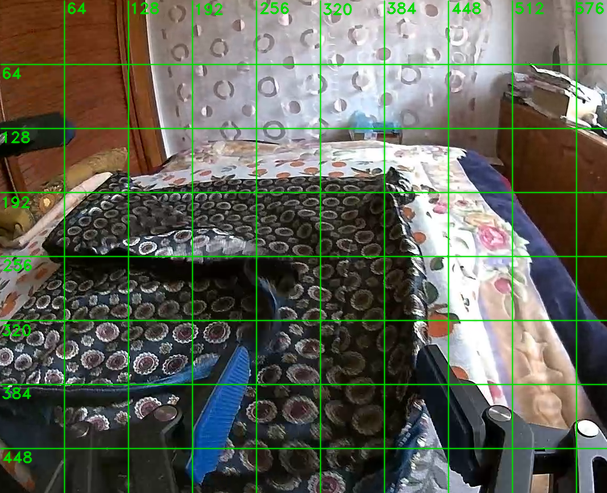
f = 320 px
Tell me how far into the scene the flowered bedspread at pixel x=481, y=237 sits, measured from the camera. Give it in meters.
I'd estimate 0.765 meters.
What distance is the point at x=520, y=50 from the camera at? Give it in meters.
Roughly 1.527 meters from the viewpoint.
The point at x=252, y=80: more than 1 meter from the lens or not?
Yes
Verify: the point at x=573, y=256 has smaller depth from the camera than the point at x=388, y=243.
No
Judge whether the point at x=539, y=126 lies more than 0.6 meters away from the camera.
Yes
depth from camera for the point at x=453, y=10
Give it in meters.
1.492 meters.
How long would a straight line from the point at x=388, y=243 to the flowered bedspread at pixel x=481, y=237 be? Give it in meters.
About 0.666 meters, straight-line.
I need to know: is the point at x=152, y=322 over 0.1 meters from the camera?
Yes
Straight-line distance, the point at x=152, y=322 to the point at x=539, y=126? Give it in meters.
Roughly 1.887 meters in a straight line.
